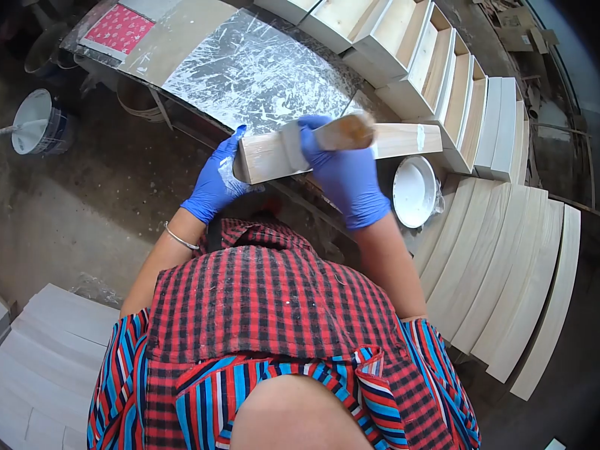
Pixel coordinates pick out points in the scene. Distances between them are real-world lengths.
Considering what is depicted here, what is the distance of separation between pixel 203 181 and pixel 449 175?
3.105 ft

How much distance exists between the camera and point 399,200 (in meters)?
0.69

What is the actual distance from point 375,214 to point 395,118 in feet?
1.91

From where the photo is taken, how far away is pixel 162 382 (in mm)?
114

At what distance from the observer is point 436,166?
0.82 meters

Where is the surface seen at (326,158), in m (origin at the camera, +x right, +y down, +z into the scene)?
(0.028, -0.069, 0.231)

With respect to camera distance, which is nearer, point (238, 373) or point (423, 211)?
point (238, 373)

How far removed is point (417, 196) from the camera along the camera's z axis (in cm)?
70.3

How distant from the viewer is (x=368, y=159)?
0.835 feet

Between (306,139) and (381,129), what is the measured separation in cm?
28.8

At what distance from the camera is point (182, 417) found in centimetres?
9.1

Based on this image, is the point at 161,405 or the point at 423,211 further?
the point at 423,211

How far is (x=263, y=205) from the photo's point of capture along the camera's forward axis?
1133 millimetres

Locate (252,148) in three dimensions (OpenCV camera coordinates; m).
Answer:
(-0.073, -0.119, 0.342)

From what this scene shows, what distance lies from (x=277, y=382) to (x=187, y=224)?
26.3 cm

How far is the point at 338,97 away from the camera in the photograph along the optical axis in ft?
1.81

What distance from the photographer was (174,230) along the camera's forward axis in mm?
309

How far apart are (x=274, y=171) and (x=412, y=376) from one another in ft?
1.08

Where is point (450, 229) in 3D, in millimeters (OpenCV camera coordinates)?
(539, 9, 698)

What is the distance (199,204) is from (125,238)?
3.231ft
